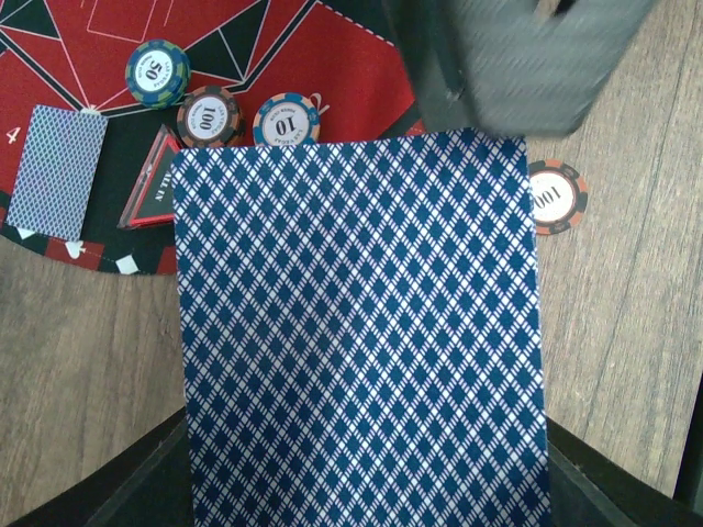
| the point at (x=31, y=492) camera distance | 0.278 m |
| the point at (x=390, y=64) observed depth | 0.248 m |
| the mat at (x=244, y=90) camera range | 0.265 m |
